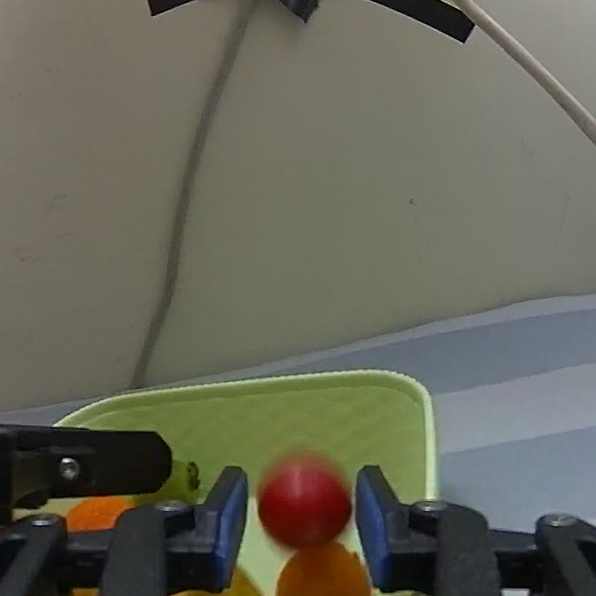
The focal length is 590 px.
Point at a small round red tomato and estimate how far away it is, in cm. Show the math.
Pixel: (305, 503)
Edges: (258, 508), (348, 493)
Size in pixels = √((348 - 258)² + (508 - 493)²) = 91 px
Actual size ≈ 2.1 cm
Distance = focal length · actual size / size in pixels = 590 · 2.1 / 91 = 13.6 cm
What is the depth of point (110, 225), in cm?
36.8
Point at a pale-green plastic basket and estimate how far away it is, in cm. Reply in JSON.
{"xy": [362, 417], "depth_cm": 23.0}
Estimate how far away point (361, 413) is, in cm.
22.9
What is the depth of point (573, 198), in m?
0.345
